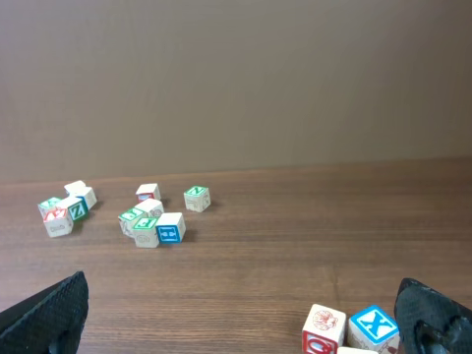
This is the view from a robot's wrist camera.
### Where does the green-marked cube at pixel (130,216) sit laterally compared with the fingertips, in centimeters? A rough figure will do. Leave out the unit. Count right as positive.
-16

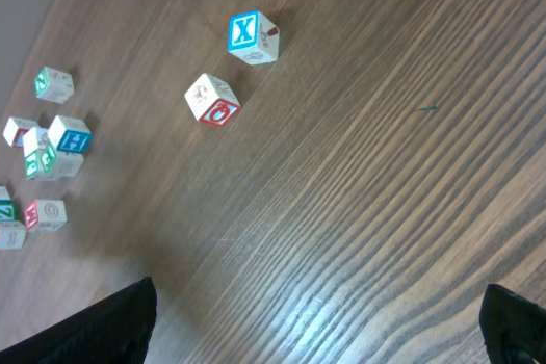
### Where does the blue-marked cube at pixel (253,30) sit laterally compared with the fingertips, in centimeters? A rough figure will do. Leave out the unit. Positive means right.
-5

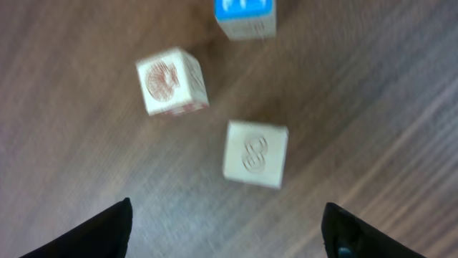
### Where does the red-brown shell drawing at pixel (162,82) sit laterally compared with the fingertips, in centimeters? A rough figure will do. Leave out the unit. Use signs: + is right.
-4

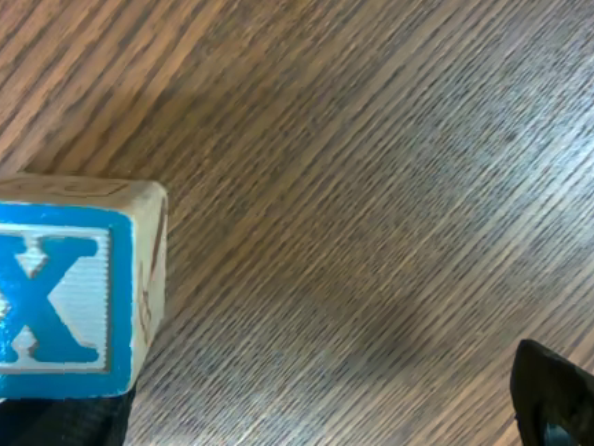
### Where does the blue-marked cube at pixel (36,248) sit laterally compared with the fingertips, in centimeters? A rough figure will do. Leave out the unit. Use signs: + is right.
-4

